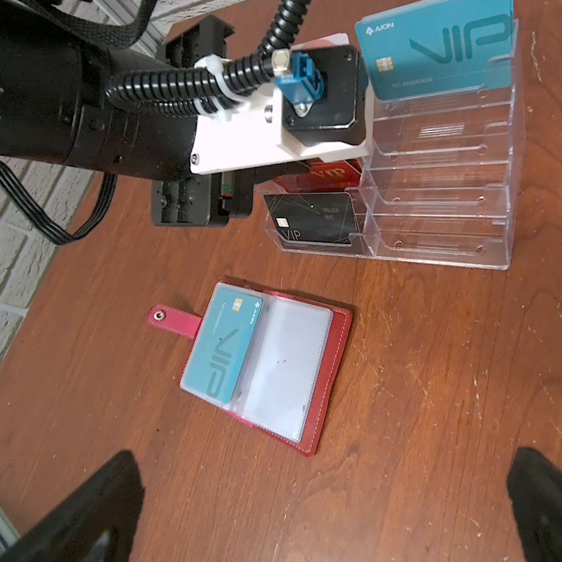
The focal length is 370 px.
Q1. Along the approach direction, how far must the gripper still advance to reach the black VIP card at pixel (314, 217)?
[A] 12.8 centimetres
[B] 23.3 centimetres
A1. B

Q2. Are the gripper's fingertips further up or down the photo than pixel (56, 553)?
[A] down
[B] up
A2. B

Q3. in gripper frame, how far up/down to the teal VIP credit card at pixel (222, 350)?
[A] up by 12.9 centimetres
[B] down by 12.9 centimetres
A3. B

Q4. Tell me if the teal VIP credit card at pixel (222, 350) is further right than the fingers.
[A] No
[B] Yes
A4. A

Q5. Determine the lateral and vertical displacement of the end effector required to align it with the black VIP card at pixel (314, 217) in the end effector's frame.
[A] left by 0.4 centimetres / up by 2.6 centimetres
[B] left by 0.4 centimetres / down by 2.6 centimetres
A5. B

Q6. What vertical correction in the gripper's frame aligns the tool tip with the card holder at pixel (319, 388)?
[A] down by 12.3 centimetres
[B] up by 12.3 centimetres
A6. A

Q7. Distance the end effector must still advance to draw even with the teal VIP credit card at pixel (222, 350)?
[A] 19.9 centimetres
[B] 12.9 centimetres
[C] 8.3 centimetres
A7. A

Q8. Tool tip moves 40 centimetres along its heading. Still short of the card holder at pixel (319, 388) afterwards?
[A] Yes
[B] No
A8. B

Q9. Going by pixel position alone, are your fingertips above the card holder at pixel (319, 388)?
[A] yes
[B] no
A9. B

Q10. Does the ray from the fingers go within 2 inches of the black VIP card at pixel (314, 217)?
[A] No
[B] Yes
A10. B

